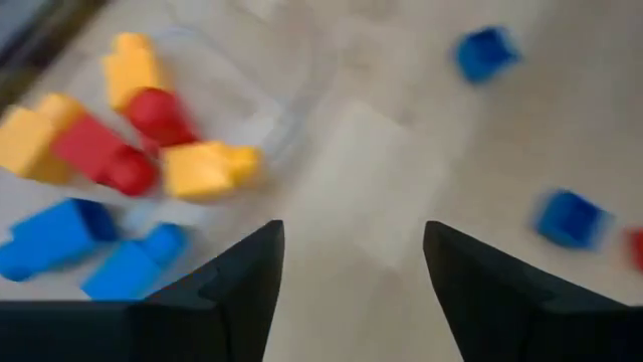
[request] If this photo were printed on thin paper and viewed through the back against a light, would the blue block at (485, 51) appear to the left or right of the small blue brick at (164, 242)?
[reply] left
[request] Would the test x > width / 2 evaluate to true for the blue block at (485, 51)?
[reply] yes
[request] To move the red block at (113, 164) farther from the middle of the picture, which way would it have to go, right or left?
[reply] left
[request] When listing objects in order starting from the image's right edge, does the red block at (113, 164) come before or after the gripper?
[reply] after
